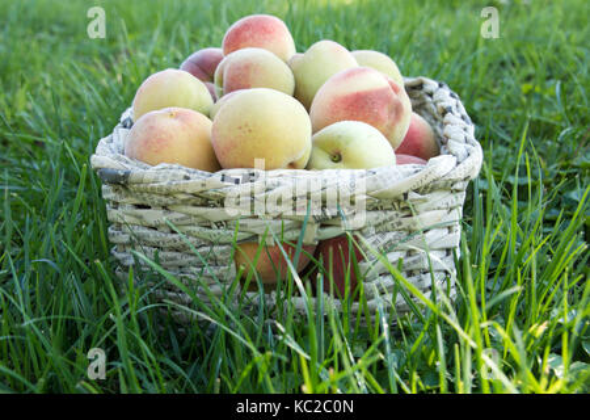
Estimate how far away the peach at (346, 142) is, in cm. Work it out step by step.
Edges: (309, 158), (396, 157)
Physical size ≈ 5.4 cm
Size in the image = √((396 - 309)² + (158 - 157)²) = 87 px
Focal length ≈ 1060 px
Distance from the camera = focal length · physical size / size in the image = 1060 · 5.4 / 87 = 65.8 cm
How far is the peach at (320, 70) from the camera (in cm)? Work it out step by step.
Edges: (294, 95), (346, 48)
Physical size ≈ 4.9 cm
Size in the image = √((346 - 294)² + (95 - 48)²) = 70 px
Distance from the camera = focal length · physical size / size in the image = 1060 · 4.9 / 70 = 74.2 cm
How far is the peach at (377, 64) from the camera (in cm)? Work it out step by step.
Edges: (351, 51), (403, 77)
Physical size ≈ 4.2 cm
Size in the image = √((403 - 351)² + (77 - 51)²) = 58 px
Distance from the camera = focal length · physical size / size in the image = 1060 · 4.2 / 58 = 76.8 cm
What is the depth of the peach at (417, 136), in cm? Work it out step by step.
Edges: (415, 113), (397, 154)
Physical size ≈ 3.1 cm
Size in the image = √((415 - 397)² + (154 - 113)²) = 45 px
Distance from the camera = focal length · physical size / size in the image = 1060 · 3.1 / 45 = 73.0 cm
